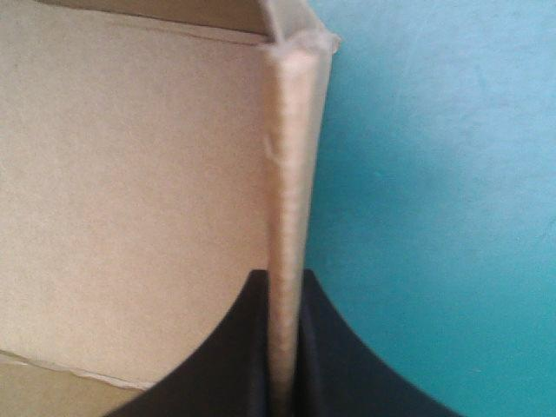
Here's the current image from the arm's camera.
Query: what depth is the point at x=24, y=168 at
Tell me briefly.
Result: The point at x=24, y=168 sits about 7.4 in away.
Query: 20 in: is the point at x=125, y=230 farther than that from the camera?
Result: no
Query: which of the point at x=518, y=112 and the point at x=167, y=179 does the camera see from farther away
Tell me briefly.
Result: It would be the point at x=167, y=179.
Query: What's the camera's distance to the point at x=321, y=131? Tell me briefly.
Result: Roughly 6.5 in from the viewpoint.
